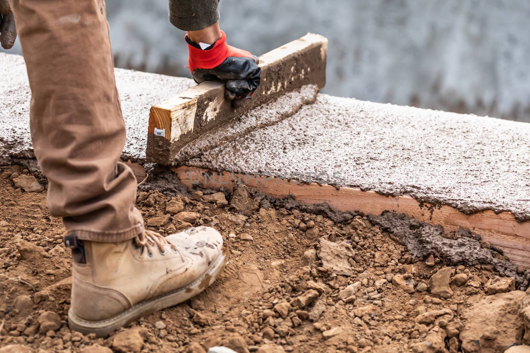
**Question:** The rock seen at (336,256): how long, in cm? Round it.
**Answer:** 10

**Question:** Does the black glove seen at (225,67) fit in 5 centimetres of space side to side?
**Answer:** No.

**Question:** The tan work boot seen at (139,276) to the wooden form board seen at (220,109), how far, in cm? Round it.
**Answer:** 54

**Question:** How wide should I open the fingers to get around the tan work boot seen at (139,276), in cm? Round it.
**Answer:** 11

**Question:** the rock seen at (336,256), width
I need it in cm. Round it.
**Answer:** 6

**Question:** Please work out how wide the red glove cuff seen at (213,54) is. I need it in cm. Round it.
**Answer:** 7

